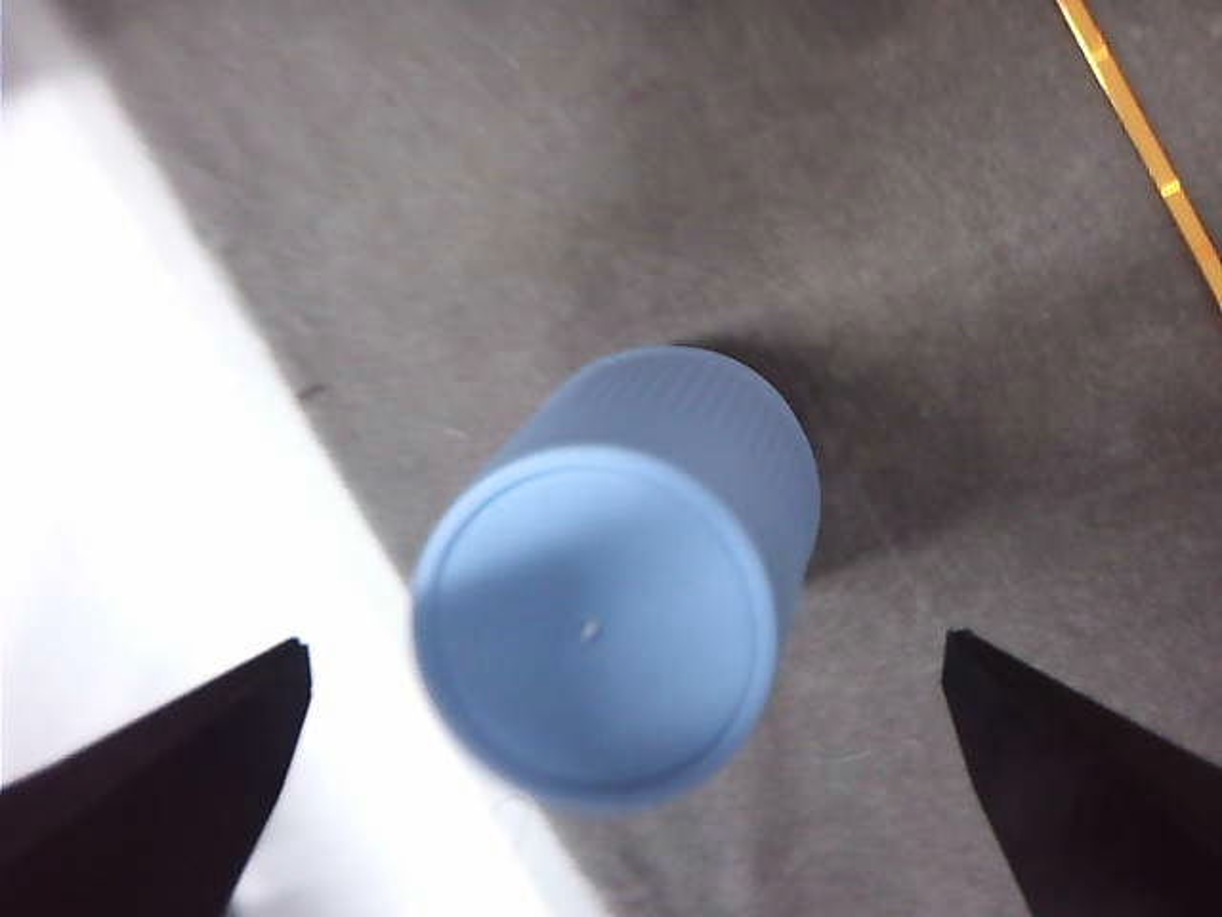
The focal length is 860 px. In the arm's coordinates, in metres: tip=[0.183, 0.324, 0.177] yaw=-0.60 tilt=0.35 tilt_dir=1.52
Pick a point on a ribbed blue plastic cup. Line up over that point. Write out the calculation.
Ribbed blue plastic cup: at (604, 593)
Spot straight below the gripper: (650, 633)
Offset right in the image: about -0.008 m
Offset up in the image: about 0.006 m
Image right, in the arm's axes = (cos(yaw), sin(yaw)) = (cos(-0.60), sin(-0.60)) = (0.825, -0.565)
Image up, in the arm's axes = (-sin(yaw), cos(yaw)) = (0.565, 0.825)
Move = offset right * image right + offset up * image up = -0.008 * (0.825, -0.565) + 0.006 * (0.565, 0.825) = (-0.003, 0.009) m
New position = tip + move = (0.183, 0.324) + (-0.003, 0.009) = (0.180, 0.333) m
Length of the move = sqrt((-0.003)^2 + 0.009^2) = 0.009 m
Lined up to begin with (within 0.02 m)? 0.009 < 0.02, so yes
